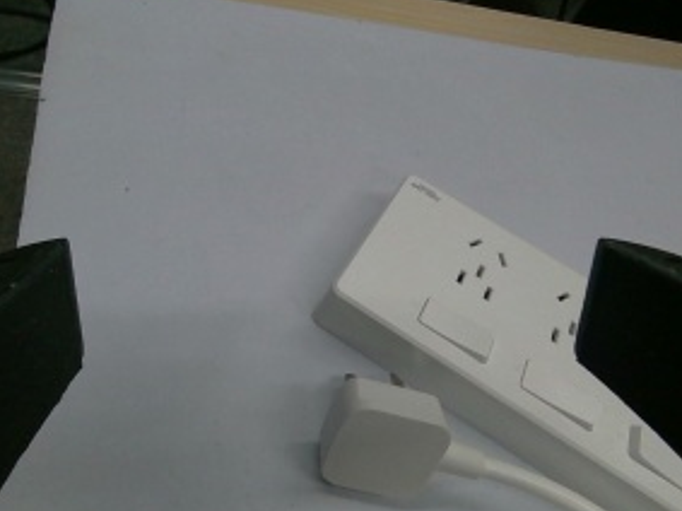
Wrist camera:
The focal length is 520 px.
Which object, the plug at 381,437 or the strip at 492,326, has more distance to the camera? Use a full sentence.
Given the plug at 381,437 and the strip at 492,326, the farther one from the lens is the strip.
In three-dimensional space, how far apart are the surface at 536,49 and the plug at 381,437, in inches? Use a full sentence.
The estimated distance from the plug at 381,437 to the surface at 536,49 is 16.0in.
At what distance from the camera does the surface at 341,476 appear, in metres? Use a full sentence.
From the viewpoint of this photo, the surface at 341,476 is 0.174m away.
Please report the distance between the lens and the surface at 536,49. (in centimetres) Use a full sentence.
Relative to the camera, the surface at 536,49 sits at a depth of 46.3cm.
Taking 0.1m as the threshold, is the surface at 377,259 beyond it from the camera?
Yes
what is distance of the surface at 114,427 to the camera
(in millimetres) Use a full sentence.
Along the camera's viewing axis, the surface at 114,427 is 168mm out.
